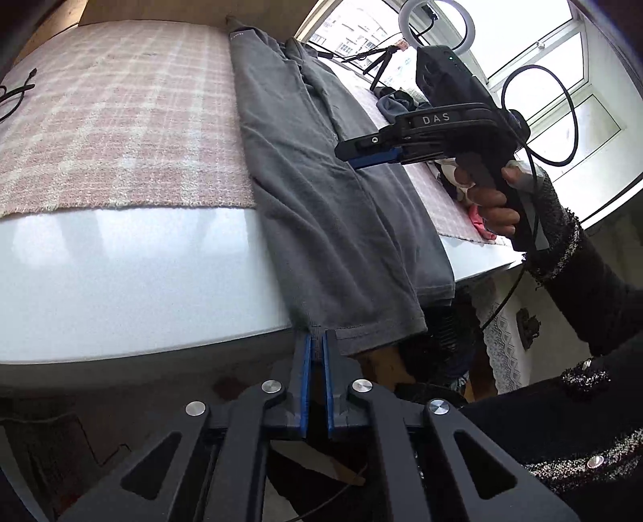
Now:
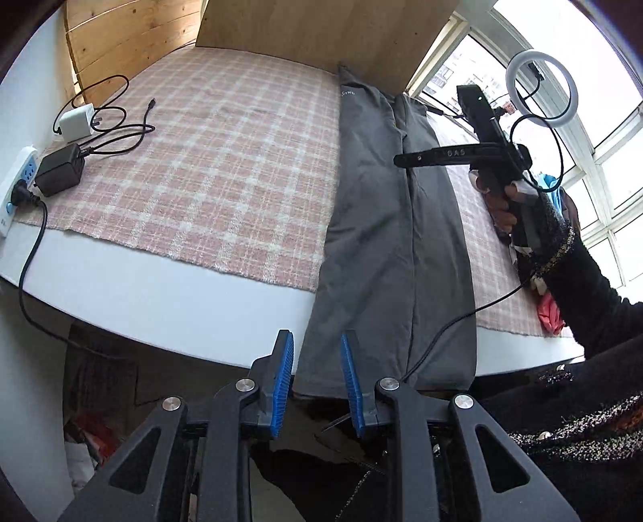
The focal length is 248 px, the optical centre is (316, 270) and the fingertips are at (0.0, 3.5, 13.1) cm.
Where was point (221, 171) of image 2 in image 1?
[109, 103]
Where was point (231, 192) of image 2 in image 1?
[123, 118]
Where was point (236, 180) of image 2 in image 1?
[129, 107]
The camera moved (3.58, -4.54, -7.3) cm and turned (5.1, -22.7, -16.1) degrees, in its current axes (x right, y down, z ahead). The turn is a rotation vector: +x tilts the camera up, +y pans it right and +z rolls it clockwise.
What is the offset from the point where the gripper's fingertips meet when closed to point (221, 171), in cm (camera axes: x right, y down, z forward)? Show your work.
Same point in image 1: (109, 103)
Lens distortion: too large to triangulate
Depth ≈ 24.1 cm
Right of the camera ≈ -10.4 cm
Down from the camera ≈ -10.8 cm
Offset = (right, down, depth) − fingertips = (-10.4, -10.8, 24.1) − (0.0, 3.5, 13.1) = (-10.4, -14.3, 11.0) cm
Between the fingers? no
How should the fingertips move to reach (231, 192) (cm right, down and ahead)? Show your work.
Same point in image 1: (123, 118)
Lens distortion: too large to triangulate
Depth ≈ 23.5 cm
Right of the camera ≈ -8.8 cm
Down from the camera ≈ -8.0 cm
Offset = (right, down, depth) − fingertips = (-8.8, -8.0, 23.5) − (0.0, 3.5, 13.1) = (-8.8, -11.5, 10.4) cm
Between the fingers? no
